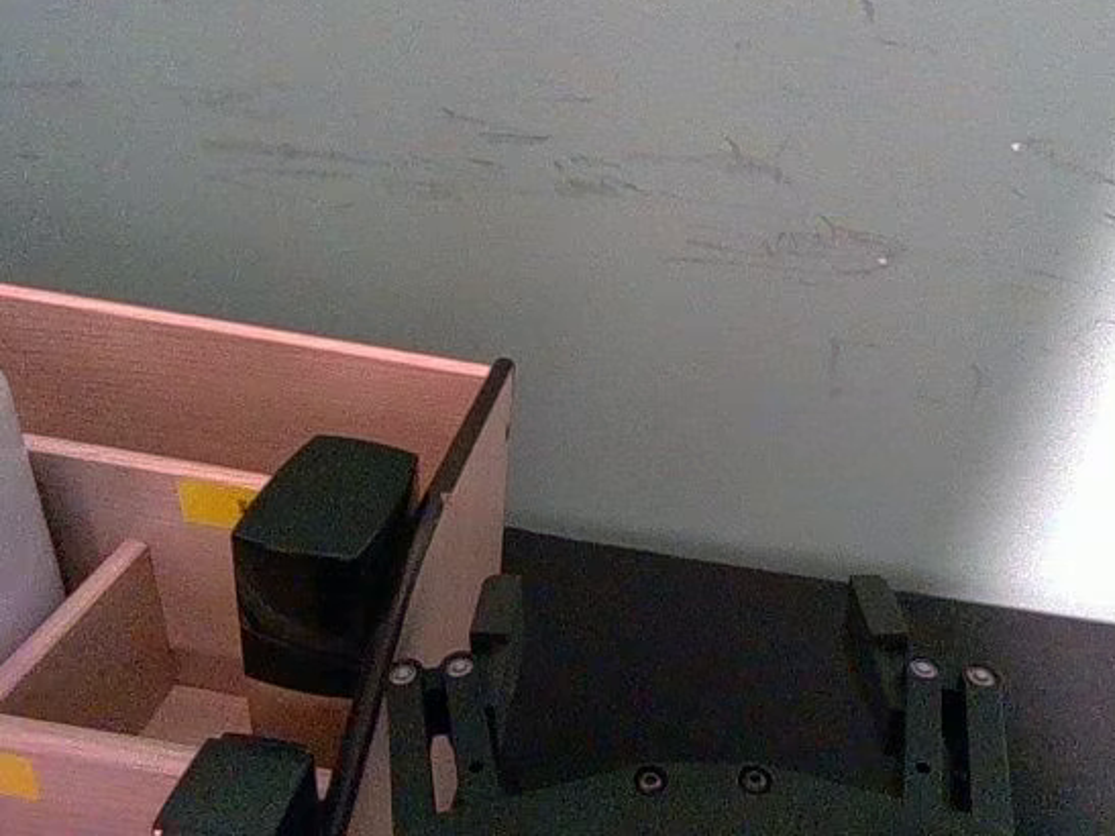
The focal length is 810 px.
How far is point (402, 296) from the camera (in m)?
0.342
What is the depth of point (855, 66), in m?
0.287
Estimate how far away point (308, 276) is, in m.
0.340
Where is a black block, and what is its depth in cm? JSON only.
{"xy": [323, 559], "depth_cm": 15.3}
